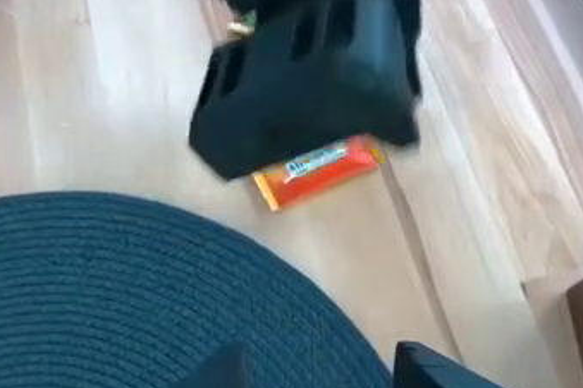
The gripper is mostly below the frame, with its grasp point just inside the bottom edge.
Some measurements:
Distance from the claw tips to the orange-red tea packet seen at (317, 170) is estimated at 7.5 inches.
